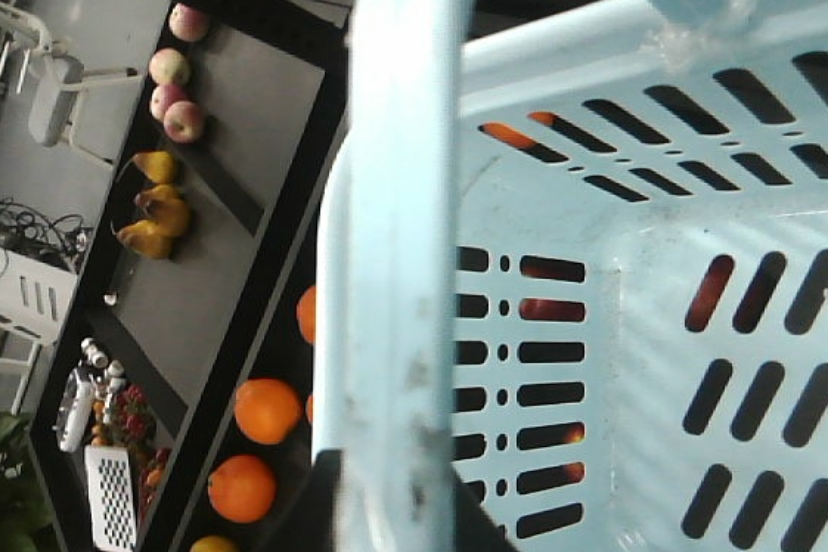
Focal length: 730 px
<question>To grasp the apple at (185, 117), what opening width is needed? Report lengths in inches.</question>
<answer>Approx. 3 in.</answer>
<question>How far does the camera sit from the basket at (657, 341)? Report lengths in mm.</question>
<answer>Approx. 306 mm.</answer>
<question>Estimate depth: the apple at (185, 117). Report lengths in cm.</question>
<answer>Approx. 143 cm.</answer>
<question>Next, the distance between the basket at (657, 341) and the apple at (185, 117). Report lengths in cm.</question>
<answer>Approx. 129 cm.</answer>
